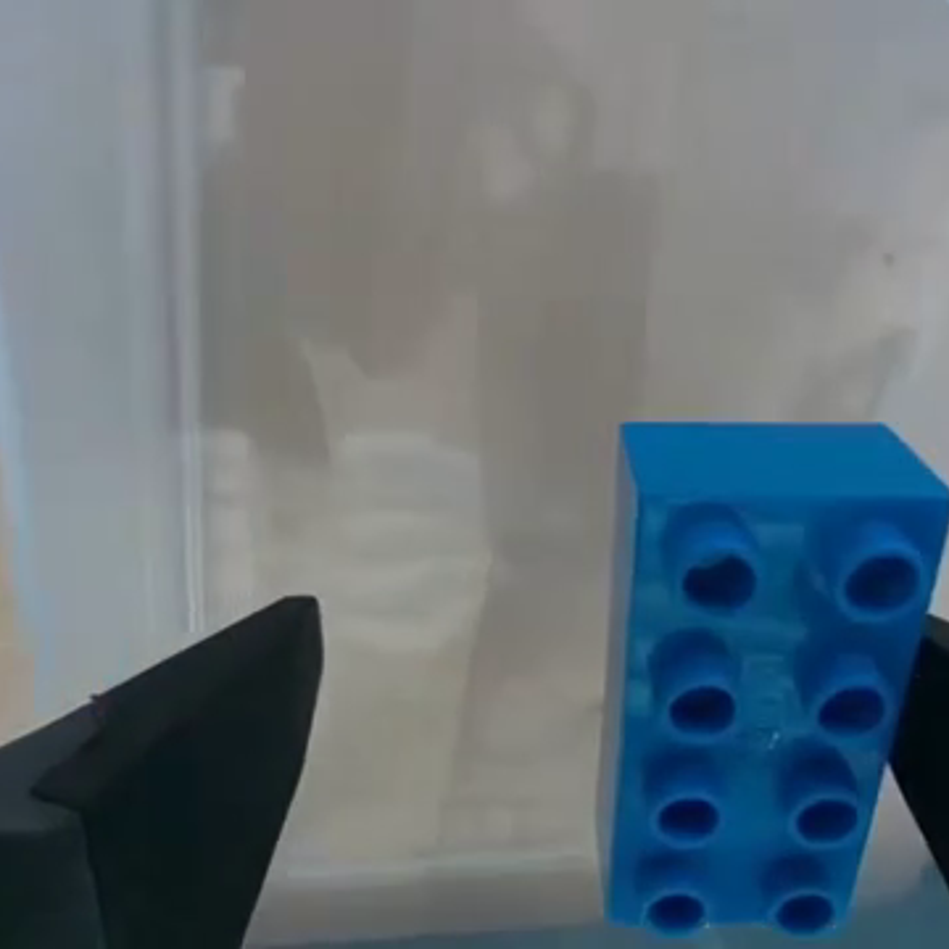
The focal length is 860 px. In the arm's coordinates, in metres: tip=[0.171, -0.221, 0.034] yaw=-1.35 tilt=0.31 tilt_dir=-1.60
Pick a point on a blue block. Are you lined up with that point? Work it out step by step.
Blue block: at (781, 517)
Where the gripper would land: (585, 631)
Offset right in the image ≈ 0.007 m
Offset up in the image ≈ 0.028 m
Image right, in the arm's axes = (cos(yaw), sin(yaw)) = (cos(-1.35), sin(-1.35)) = (0.219, -0.976)
Image up, in the arm's axes = (-sin(yaw), cos(yaw)) = (0.976, 0.219)
Move = offset right * image right + offset up * image up = 0.007 * (0.219, -0.976) + 0.028 * (0.976, 0.219) = (0.029, -0.001) m
Target = tip + move = (0.171, -0.221) + (0.029, -0.001) = (0.200, -0.222) m
Length of the move = sqrt(0.029^2 + (-0.001)^2) = 0.029 m
Lined up (within 0.02 m)? 0.029 >= 0.02, so no
